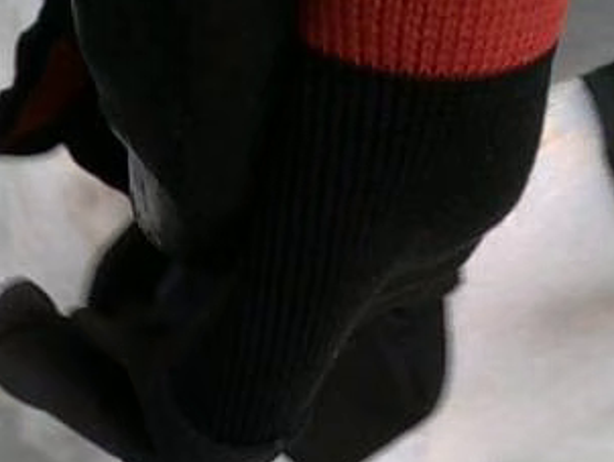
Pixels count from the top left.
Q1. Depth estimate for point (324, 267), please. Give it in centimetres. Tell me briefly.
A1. Point (324, 267) lies at roughly 7.2 centimetres from the camera.

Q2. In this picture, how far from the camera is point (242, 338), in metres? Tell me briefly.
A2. In this image, the depth of point (242, 338) is roughly 0.076 metres.

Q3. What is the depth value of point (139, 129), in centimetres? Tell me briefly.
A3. The depth of point (139, 129) is 7.0 centimetres.

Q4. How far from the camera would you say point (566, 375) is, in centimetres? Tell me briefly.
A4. The distance from the camera to point (566, 375) is 62.4 centimetres.

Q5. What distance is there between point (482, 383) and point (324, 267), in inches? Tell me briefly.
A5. The distance of point (482, 383) from point (324, 267) is about 22.4 inches.

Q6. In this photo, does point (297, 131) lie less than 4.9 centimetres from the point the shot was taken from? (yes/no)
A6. No

